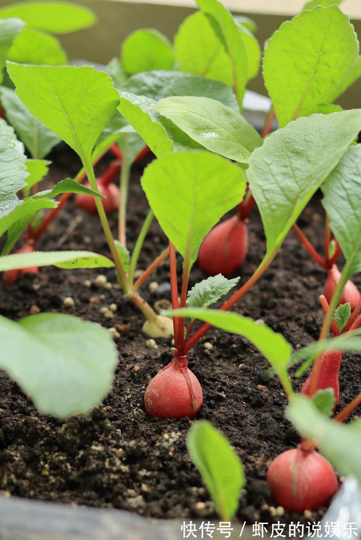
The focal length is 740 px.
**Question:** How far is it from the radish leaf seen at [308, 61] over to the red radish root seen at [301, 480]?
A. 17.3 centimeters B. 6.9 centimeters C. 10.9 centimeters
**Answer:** A

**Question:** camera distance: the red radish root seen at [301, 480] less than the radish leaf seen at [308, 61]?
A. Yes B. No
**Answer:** A

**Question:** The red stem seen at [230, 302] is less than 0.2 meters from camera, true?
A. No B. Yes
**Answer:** A

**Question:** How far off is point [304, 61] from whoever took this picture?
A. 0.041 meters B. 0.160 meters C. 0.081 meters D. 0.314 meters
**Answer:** D

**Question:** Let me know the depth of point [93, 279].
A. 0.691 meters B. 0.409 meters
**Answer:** B

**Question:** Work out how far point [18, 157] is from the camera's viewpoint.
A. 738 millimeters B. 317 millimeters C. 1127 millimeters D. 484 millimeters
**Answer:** B

